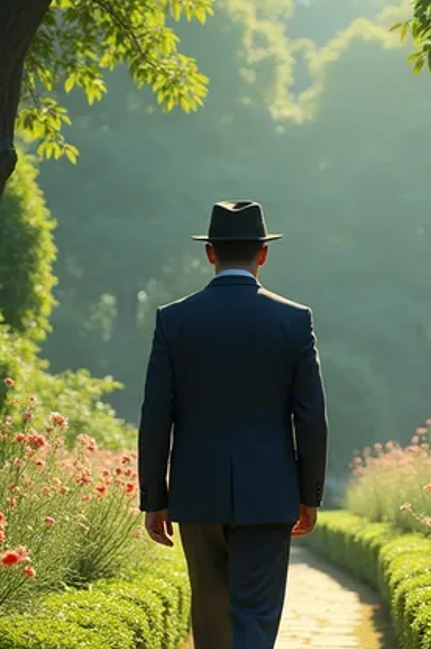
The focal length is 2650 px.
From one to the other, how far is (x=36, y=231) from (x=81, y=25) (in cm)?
1380

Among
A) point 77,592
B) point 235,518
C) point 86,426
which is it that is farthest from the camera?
point 86,426

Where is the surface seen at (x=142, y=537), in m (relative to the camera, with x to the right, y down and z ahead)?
(-0.53, 1.56, 19.42)

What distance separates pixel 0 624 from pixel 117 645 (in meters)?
0.55

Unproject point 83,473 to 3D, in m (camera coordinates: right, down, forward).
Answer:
(-0.73, 0.83, 14.75)

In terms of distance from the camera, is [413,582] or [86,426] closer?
[413,582]

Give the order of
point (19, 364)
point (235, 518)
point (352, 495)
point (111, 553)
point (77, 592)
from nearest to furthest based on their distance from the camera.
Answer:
point (235, 518), point (77, 592), point (111, 553), point (19, 364), point (352, 495)

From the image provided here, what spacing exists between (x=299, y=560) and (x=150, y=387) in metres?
31.9

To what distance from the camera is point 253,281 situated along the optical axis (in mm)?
10502

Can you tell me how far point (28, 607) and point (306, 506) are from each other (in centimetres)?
257

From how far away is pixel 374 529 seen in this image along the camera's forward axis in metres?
31.5

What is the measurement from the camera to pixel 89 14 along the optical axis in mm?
18886

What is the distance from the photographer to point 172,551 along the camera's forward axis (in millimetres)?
22609

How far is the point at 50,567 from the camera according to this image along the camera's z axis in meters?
14.1

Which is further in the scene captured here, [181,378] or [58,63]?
[58,63]

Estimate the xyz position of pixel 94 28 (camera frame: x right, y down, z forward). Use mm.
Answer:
(-866, -2116, 19056)

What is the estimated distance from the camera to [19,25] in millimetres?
13731

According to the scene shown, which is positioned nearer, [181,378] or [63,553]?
[181,378]

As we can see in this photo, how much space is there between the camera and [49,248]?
108ft

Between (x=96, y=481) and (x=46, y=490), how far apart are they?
3993mm

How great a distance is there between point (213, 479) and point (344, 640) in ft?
34.3

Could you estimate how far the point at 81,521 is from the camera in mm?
14823

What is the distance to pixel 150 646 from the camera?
1378 centimetres
